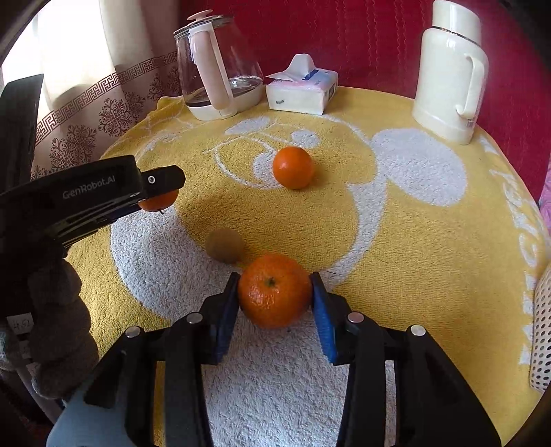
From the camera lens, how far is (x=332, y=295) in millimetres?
96

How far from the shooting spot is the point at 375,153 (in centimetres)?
21.1

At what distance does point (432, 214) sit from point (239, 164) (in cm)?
20.6

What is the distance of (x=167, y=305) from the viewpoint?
0.452ft

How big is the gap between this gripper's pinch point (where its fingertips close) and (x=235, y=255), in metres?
0.035

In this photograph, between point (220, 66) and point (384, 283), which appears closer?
point (384, 283)

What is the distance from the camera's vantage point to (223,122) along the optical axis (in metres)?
0.307

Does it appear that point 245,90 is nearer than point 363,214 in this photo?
No

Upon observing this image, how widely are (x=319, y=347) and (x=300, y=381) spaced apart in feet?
0.079

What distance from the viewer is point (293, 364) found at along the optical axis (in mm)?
107

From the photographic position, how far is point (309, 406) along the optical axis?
0.289 feet

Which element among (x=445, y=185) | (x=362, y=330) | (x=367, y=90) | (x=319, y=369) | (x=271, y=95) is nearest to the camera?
(x=362, y=330)

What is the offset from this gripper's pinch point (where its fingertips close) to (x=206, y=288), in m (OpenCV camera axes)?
(-0.050, 0.010, 0.015)

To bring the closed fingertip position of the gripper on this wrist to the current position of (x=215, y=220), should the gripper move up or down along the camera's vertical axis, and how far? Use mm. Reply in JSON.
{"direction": "up", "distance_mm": 41}

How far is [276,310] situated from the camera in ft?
0.320

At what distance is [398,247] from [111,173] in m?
0.187

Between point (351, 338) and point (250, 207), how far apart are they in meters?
0.141

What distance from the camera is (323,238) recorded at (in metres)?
0.158

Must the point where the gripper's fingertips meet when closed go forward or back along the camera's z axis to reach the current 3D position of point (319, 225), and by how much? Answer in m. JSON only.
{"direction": "forward", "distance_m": 0.037}

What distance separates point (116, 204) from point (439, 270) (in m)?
0.211

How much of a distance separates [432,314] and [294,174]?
157 mm

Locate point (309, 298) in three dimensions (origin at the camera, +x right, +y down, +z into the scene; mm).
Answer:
(19, 39, 106)

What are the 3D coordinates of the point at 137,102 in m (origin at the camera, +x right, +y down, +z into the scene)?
(-0.485, -0.442, 0.550)

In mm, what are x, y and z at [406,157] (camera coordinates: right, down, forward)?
(155, -79, 202)

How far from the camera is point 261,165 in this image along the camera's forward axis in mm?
218

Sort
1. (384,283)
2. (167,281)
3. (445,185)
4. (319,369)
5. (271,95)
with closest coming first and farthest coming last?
(319,369), (384,283), (167,281), (445,185), (271,95)

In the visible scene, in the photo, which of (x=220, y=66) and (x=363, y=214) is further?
(x=220, y=66)
